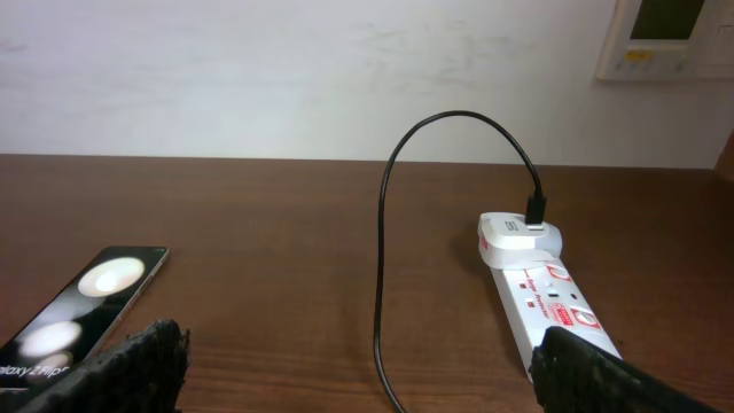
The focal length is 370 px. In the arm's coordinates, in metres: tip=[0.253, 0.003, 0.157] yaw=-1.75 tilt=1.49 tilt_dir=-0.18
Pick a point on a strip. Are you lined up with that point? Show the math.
Strip: at (539, 286)
Where the gripper would land if lowered vertically: below the picture
Offset right in the picture ≈ 0.151 m
Offset up in the picture ≈ 0.182 m
Picture right, in the arm's axes = (cos(yaw), sin(yaw)) = (cos(-1.75), sin(-1.75)) = (-0.178, -0.984)
Picture up, in the arm's axes = (-sin(yaw), cos(yaw)) = (0.984, -0.178)
Move = offset right * picture right + offset up * picture up = 0.151 * (-0.178, -0.984) + 0.182 * (0.984, -0.178) = (0.152, -0.181) m
Target = tip + move = (0.253, 0.003) + (0.152, -0.181) = (0.405, -0.178) m
Distance to move = sqrt(0.152^2 + (-0.181)^2) = 0.236 m
Lined up (within 0.02 m)? 0.236 >= 0.02, so no
